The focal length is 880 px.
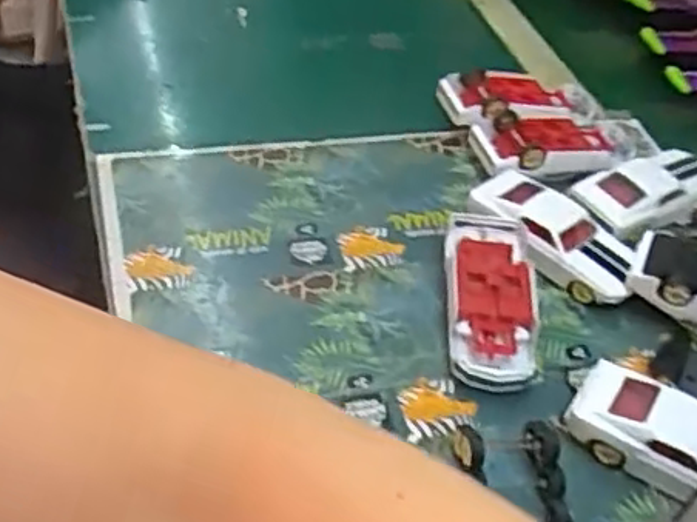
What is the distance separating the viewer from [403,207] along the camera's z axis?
0.66m

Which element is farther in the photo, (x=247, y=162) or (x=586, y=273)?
(x=247, y=162)

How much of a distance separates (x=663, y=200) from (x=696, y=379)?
16.7 cm

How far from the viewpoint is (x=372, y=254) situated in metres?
0.61

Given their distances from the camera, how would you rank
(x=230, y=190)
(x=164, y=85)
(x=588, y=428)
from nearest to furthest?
1. (x=588, y=428)
2. (x=230, y=190)
3. (x=164, y=85)

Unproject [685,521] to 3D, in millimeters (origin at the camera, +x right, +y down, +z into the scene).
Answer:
(144, 111, 374)

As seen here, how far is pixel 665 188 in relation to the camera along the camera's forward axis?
0.67 m

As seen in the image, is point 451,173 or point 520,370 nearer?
point 520,370

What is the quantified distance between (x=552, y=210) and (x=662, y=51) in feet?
1.11

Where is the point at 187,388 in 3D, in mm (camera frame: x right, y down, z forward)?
(-44, 35, 240)

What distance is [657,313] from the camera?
1.926 ft

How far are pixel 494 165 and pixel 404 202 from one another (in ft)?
0.25

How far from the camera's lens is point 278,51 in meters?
0.84

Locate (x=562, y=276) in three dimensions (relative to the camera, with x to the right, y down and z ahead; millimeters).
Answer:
(146, 11, 608)

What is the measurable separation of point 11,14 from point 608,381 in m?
0.99

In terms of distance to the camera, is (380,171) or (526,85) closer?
(380,171)

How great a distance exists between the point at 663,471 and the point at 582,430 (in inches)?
1.90

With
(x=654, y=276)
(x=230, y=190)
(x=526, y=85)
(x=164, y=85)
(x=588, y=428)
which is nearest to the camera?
(x=588, y=428)

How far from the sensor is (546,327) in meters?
0.59

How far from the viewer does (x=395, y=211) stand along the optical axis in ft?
2.15

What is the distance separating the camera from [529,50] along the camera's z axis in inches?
35.33

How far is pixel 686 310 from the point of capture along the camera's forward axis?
573 mm

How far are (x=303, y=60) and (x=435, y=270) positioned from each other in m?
0.32
